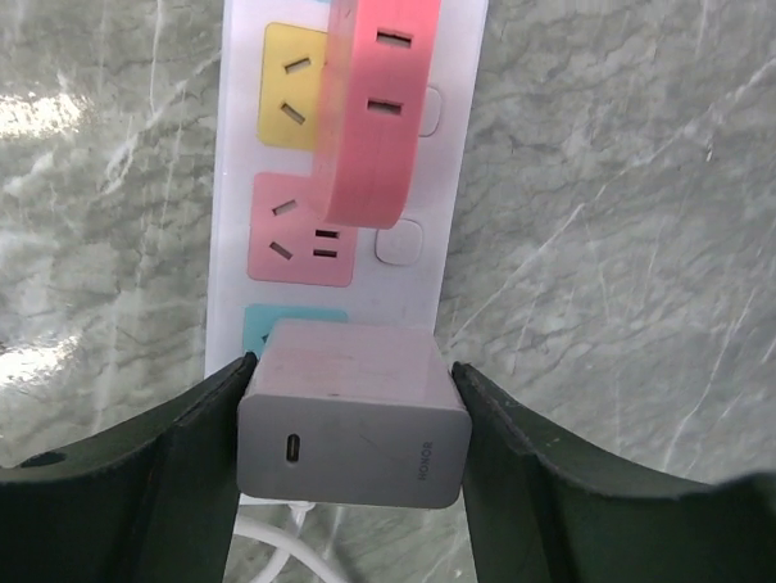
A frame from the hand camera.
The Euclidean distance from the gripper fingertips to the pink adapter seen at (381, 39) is 0.087 metres.
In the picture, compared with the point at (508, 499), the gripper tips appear higher.
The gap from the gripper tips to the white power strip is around 0.038 metres.
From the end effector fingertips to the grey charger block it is 0.036 metres.
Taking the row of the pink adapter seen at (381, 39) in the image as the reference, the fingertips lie below it.
